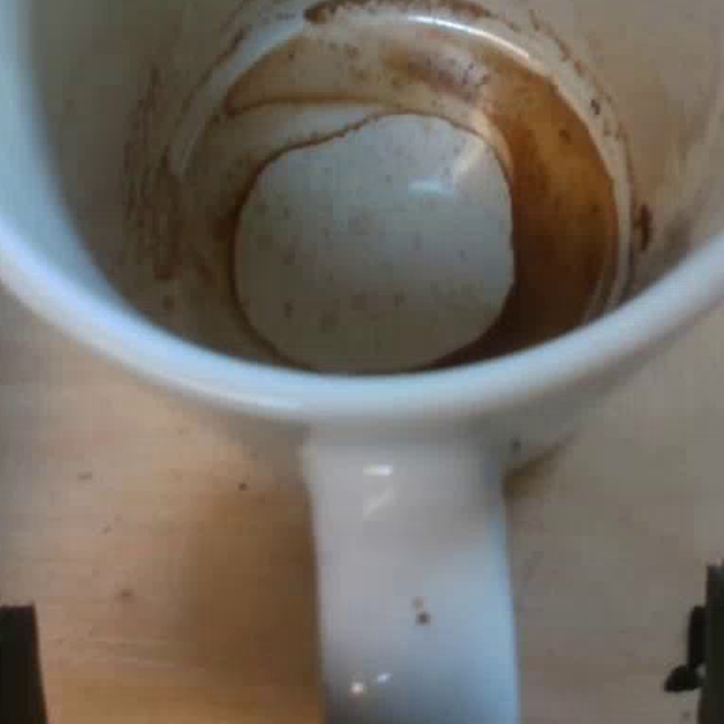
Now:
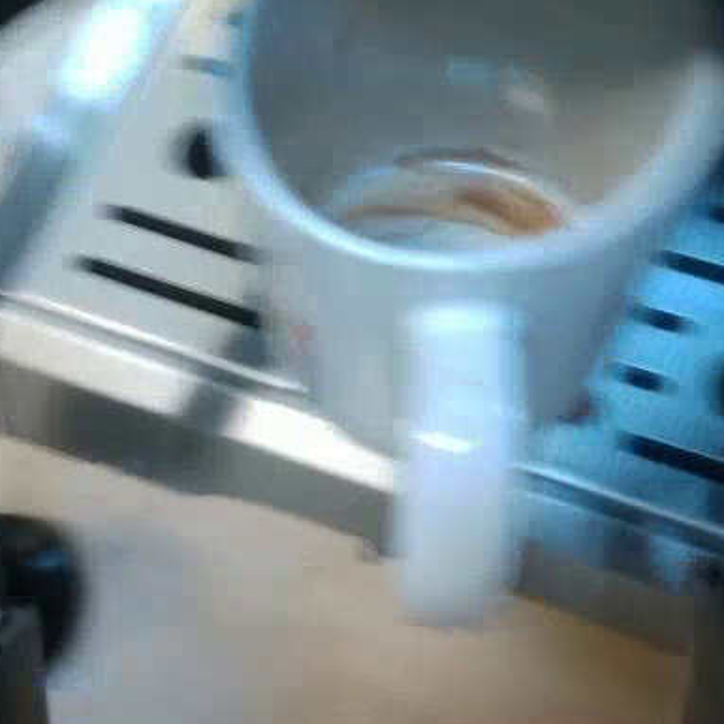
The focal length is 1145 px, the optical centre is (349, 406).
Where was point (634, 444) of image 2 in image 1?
out of view
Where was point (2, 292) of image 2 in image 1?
out of view
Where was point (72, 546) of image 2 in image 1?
out of view
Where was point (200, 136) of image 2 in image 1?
out of view
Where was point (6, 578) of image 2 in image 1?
out of view
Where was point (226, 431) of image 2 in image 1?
out of view
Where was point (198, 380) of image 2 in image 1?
out of view
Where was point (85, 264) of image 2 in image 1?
out of view
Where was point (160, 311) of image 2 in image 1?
out of view
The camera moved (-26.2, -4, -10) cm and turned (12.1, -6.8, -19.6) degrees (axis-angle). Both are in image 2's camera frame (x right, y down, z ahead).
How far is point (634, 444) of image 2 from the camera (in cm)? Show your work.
In image 1: out of view, so can't triangulate
Estimated depth ≈ 25.7 cm
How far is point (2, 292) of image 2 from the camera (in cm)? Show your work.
In image 1: out of view, so can't triangulate
Estimated depth ≈ 28.1 cm
